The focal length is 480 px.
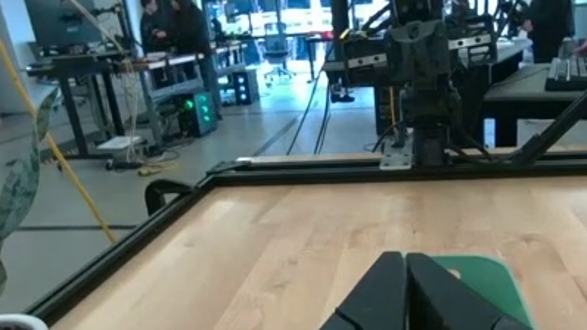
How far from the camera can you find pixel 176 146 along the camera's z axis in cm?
498.7

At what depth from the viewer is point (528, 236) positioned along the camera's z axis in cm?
51.4

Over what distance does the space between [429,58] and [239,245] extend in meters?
0.317

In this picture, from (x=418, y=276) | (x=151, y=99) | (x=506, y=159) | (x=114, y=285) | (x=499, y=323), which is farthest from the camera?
(x=151, y=99)

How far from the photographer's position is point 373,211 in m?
0.649

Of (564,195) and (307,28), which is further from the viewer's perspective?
(307,28)

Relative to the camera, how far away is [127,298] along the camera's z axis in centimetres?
50.5

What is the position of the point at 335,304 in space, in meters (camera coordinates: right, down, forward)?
(0.040, 0.131, 0.441)

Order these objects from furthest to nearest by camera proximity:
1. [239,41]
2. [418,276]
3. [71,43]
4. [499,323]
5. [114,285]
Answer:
[239,41] → [71,43] → [114,285] → [418,276] → [499,323]

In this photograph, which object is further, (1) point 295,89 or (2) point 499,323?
(1) point 295,89

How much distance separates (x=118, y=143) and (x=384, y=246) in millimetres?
4577

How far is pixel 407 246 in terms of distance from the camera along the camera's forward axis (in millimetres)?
531

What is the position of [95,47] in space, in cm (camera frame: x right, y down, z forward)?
(-170.7, -101.7, 453.3)

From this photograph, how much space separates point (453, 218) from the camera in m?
0.592

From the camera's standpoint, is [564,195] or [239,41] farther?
[239,41]

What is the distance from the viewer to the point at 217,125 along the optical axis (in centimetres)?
546.1

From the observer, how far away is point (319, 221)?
2.093 ft

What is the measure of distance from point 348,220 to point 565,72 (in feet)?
2.451

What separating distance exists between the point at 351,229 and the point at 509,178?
11.37 inches

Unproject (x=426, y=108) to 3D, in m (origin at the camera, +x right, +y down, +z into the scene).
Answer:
(0.201, -0.085, 0.703)

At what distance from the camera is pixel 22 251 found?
116.26 inches

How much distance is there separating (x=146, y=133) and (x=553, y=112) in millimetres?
4563

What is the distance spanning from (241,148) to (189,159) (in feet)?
1.548
